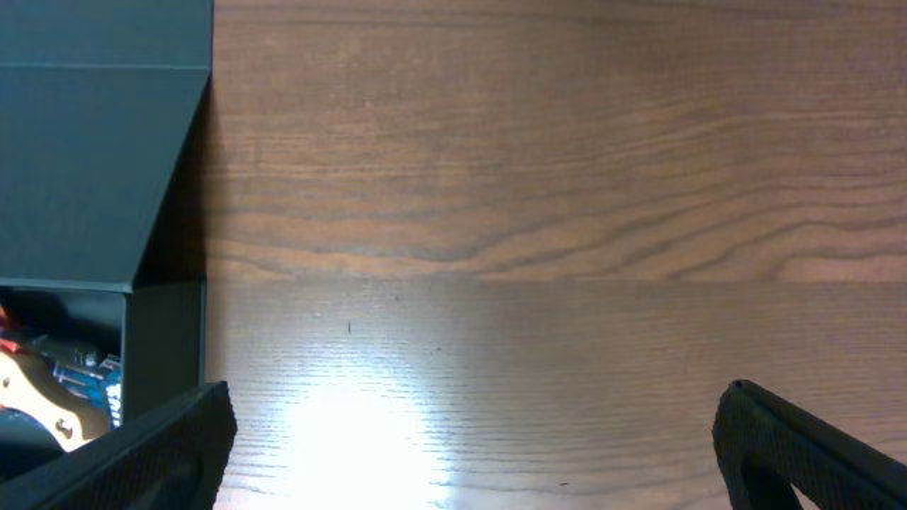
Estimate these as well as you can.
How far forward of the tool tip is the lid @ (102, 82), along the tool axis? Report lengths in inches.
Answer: 12.0
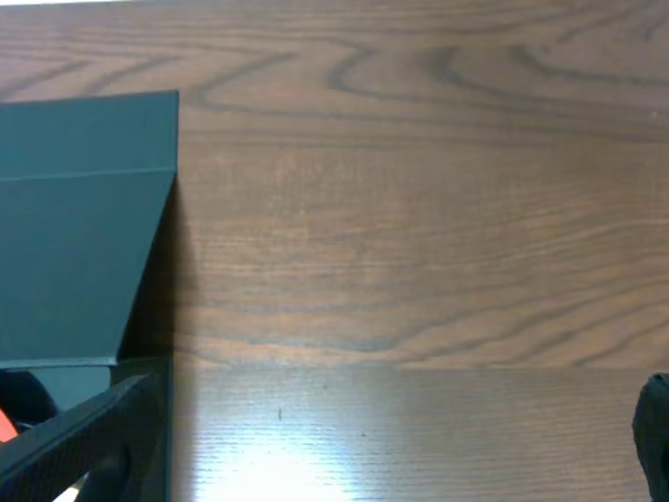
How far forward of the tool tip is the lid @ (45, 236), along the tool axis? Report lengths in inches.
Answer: 10.8
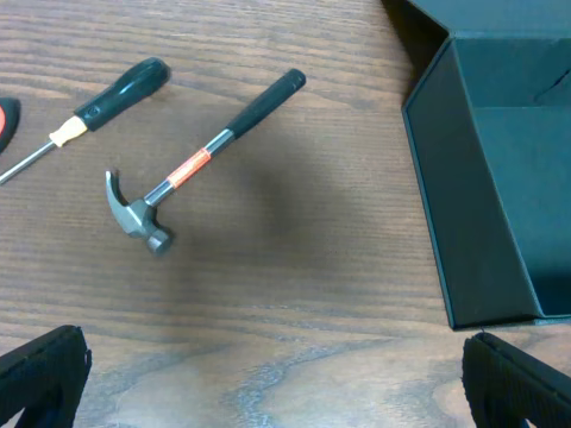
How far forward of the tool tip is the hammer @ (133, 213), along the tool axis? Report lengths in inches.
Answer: 6.2
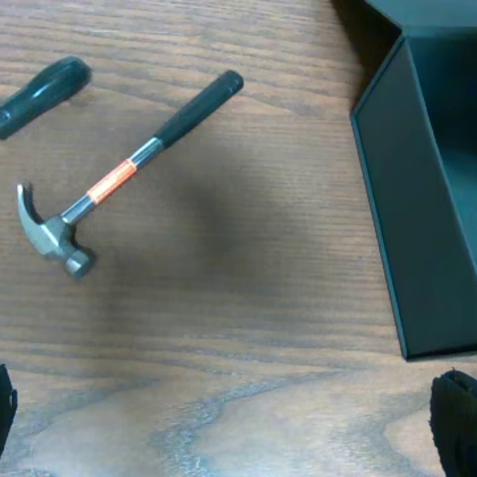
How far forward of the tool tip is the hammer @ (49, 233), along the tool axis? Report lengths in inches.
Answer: 6.1
